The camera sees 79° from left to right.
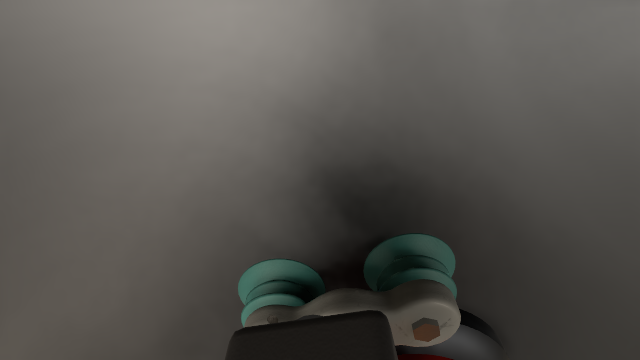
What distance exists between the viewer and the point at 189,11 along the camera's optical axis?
9.5cm

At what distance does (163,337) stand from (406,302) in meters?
0.10

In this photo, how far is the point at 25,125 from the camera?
0.11 metres

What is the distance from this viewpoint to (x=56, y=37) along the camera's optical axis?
3.85 inches

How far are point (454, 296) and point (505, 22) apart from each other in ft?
0.28

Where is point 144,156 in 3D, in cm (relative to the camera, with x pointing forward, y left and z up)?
(11.6, 5.3, 0.7)

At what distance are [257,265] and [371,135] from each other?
0.206ft

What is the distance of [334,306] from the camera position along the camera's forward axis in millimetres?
117

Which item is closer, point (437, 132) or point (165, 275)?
point (437, 132)

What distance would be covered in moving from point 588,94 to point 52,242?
17.4 cm

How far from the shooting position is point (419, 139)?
113 millimetres

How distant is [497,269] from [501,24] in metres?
0.09

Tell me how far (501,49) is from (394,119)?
32 millimetres

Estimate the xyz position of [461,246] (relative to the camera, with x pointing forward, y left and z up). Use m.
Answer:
(0.135, -0.049, -0.023)

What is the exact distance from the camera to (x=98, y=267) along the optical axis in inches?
5.49

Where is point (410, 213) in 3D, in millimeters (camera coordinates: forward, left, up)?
(127, -30, -11)

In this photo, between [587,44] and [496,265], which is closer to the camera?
[587,44]

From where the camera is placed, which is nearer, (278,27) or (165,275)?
(278,27)

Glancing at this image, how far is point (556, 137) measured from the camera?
11.3 cm

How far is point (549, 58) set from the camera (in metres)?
0.10

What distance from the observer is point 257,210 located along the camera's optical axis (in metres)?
0.13
